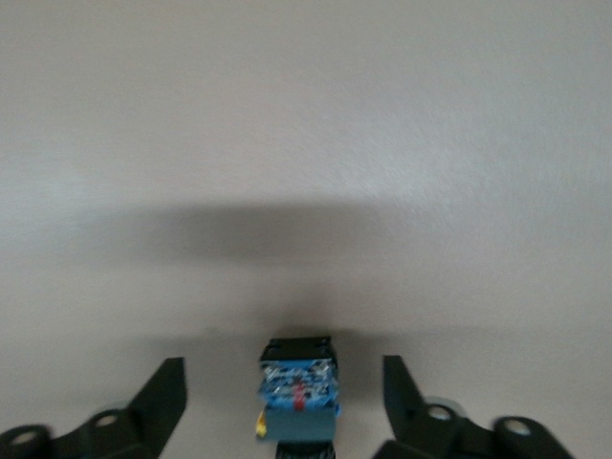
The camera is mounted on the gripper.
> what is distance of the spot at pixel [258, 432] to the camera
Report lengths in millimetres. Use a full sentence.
In camera coordinates, the spot at pixel [258, 432] has a depth of 170 mm.
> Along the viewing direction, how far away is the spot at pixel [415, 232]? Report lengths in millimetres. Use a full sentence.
The camera sees the spot at pixel [415, 232] at a depth of 181 mm.
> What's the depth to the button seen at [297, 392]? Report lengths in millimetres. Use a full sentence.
The camera sees the button seen at [297, 392] at a depth of 162 mm.
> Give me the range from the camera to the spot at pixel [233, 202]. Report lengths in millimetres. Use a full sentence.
Looking through the camera, the spot at pixel [233, 202] is about 186 mm away.
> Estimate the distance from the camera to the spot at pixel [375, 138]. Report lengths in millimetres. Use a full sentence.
The range from the camera to the spot at pixel [375, 138] is 179 mm.
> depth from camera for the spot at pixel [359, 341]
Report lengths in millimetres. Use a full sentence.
From the look of it, the spot at pixel [359, 341] is 188 mm from the camera.
